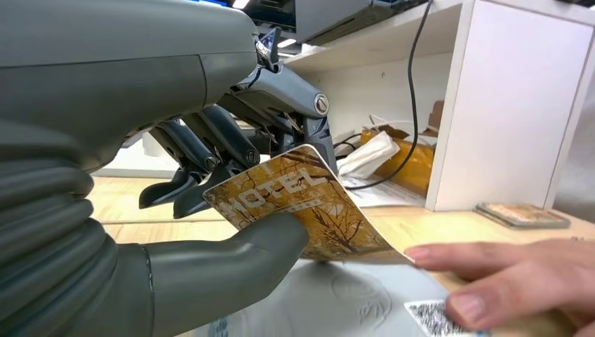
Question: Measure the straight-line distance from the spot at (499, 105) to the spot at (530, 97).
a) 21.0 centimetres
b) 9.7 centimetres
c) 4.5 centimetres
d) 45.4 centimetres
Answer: c

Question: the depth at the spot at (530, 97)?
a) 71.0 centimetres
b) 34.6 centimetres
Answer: b

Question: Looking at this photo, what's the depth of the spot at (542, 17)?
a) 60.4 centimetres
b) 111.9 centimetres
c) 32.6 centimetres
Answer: c

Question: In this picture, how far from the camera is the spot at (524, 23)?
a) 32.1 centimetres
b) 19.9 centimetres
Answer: a

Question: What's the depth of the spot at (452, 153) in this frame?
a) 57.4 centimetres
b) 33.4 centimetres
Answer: b

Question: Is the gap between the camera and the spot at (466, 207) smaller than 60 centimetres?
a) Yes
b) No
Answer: a

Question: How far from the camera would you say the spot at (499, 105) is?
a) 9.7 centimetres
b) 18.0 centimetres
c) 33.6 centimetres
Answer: c

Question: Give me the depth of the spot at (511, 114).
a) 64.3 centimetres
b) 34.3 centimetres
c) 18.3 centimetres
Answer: b

